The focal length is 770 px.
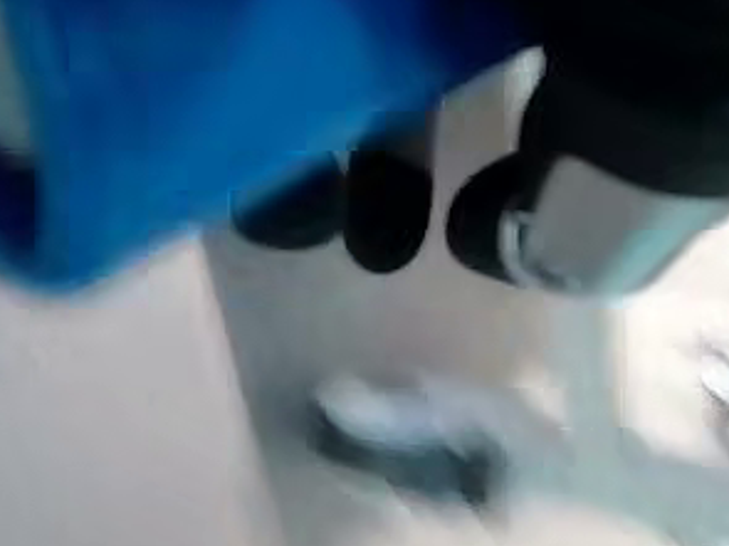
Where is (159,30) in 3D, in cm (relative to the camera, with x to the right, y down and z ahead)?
(-2.1, -2.5, 8.0)

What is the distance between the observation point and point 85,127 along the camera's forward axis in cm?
7.9

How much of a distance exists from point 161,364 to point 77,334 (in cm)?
5.7

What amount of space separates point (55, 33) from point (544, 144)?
57mm

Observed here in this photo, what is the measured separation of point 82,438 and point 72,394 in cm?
2.6

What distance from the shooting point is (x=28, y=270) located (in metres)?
0.106

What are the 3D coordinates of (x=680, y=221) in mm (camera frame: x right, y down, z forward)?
(36, -6, 99)

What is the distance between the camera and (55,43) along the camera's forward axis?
73mm

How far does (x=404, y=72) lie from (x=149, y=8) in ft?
0.109

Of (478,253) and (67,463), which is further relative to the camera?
(67,463)

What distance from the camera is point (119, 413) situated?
0.420m

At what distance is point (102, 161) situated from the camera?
83mm

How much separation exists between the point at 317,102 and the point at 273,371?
0.420m

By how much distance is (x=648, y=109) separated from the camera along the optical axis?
8.3 centimetres

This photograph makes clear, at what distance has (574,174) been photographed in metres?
0.097

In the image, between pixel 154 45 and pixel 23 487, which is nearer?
pixel 154 45

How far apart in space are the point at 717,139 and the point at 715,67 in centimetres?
1.0

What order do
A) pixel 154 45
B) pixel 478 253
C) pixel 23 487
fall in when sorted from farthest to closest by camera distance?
pixel 23 487, pixel 478 253, pixel 154 45

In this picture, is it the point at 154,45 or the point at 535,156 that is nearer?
the point at 154,45

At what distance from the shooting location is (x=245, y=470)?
48.8cm

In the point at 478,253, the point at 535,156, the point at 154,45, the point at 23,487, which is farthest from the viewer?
the point at 23,487

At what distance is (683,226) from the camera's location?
0.100 m

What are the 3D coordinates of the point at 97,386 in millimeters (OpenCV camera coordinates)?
(-147, 63, 408)
